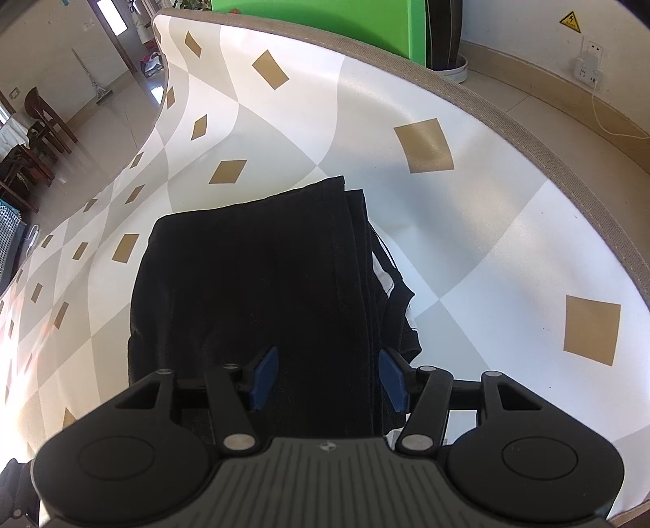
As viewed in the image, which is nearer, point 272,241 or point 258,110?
point 272,241

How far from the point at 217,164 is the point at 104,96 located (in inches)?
177.24

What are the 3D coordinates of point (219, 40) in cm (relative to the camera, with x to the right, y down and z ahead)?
(-13.5, -30.1, 27.0)

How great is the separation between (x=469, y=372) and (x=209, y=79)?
20.47 inches

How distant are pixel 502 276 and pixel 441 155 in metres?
0.104

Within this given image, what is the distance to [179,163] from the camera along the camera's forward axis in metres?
0.440

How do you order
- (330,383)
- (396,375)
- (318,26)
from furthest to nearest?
(318,26), (330,383), (396,375)

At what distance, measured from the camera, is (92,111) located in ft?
8.418

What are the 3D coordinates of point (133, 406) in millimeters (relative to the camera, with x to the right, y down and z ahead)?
(-55, 35, 68)

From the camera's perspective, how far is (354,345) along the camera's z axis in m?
0.199

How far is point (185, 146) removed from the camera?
464 millimetres

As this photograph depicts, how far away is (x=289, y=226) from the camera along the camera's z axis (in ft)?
0.769

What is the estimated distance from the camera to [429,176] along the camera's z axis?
0.753ft

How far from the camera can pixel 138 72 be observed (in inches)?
104.78

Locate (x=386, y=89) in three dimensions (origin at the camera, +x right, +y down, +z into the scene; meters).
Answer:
(0.048, -0.155, 0.204)

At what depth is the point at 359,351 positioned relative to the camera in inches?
7.75

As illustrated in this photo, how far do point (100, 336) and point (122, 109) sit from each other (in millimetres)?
2821

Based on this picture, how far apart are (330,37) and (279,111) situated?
0.421 ft

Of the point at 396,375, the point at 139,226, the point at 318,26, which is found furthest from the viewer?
the point at 139,226

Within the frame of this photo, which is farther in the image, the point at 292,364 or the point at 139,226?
the point at 139,226

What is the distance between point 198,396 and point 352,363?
12.3 centimetres

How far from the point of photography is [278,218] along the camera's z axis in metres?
0.240

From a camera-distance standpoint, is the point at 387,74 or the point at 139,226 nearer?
the point at 387,74
